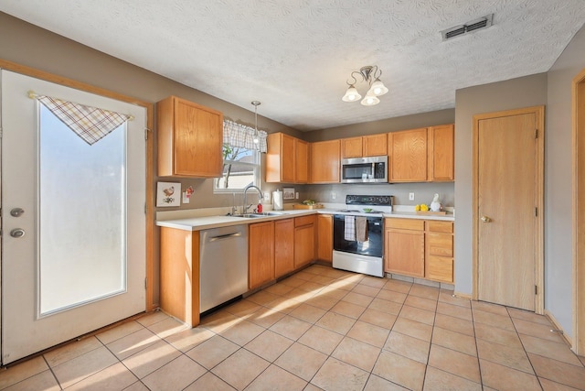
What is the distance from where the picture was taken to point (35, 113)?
173 centimetres

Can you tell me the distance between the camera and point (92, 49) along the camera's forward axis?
6.66 ft

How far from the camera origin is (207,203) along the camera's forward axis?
294 cm

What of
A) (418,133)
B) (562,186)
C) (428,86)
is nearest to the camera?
(562,186)

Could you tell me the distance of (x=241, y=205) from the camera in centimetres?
342

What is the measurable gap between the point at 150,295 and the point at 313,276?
2.02 metres

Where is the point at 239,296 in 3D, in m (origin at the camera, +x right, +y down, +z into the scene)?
(-0.58, 1.11, 2.70)

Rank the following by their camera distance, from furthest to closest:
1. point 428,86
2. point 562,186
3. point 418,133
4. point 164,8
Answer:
point 418,133, point 428,86, point 562,186, point 164,8

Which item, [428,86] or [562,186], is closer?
[562,186]

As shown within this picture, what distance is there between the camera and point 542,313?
2355 mm

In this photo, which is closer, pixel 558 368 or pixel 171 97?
pixel 558 368

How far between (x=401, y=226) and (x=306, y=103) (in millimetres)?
2072

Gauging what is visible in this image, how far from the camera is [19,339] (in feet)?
5.50

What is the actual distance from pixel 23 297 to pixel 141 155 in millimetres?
1320

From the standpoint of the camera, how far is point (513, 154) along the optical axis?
249cm

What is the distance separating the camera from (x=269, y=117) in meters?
3.87

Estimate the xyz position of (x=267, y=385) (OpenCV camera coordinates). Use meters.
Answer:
(-0.15, 1.16, 1.50)

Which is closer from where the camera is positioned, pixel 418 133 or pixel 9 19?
pixel 9 19

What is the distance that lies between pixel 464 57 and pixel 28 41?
341 centimetres

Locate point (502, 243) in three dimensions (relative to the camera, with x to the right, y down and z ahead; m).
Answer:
(2.19, 0.50, 2.55)

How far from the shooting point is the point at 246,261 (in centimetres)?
269

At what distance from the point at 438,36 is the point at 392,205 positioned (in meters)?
2.51

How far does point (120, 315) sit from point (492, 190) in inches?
152
